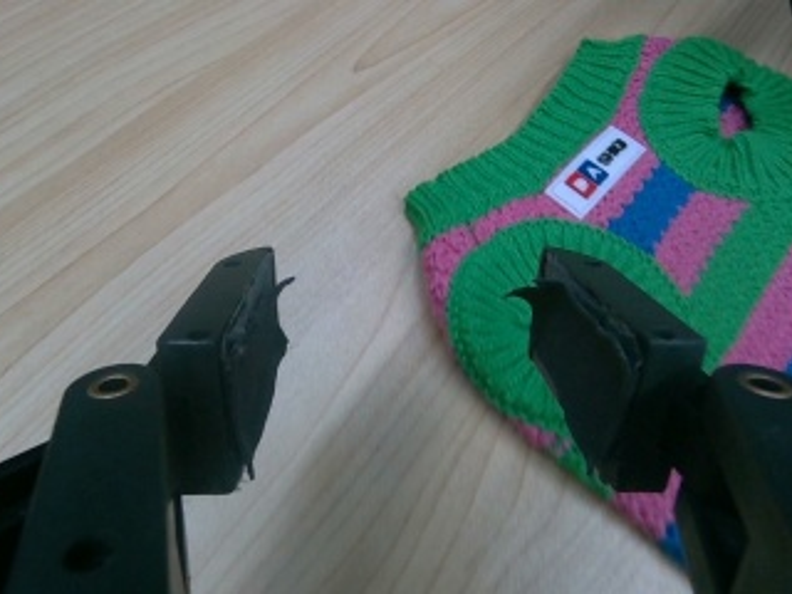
Query: The white label: how wide?
1) 0.6in 2) 1.3in
Result: 1)
Query: For this image, determine the depth of the fabric.
1) 24.0in 2) 12.4in 3) 46.1in 4) 6.5in
Result: 4)
